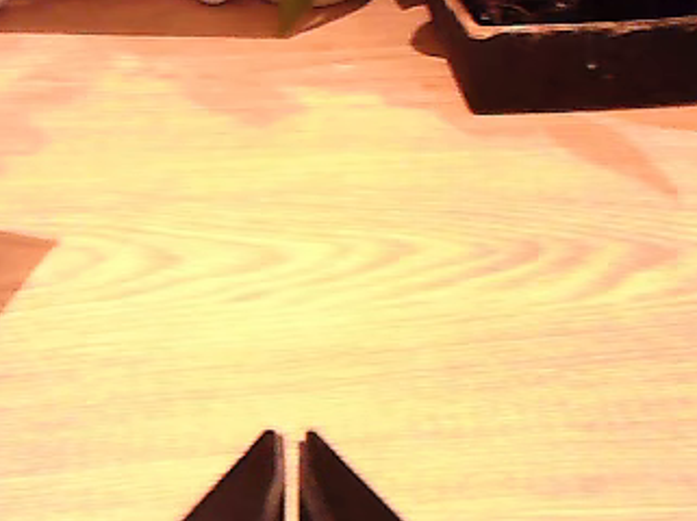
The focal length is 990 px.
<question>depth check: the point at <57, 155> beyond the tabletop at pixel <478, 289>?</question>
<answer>Yes</answer>
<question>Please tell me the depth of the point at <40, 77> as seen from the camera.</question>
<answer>It's 47.4 centimetres away.</answer>
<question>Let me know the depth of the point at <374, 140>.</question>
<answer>Close to 43.2 centimetres.</answer>
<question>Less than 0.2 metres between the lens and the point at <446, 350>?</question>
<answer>No</answer>
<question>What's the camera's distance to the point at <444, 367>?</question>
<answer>Approximately 32.2 centimetres.</answer>
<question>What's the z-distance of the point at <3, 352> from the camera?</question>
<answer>The depth is 32.2 centimetres.</answer>
